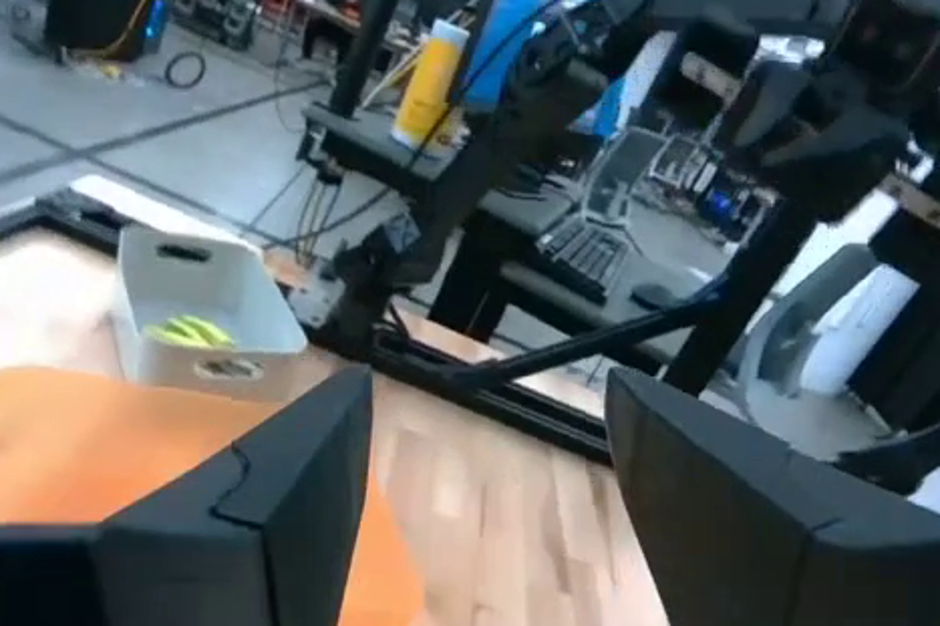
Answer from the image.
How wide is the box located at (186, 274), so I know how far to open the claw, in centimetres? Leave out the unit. 16
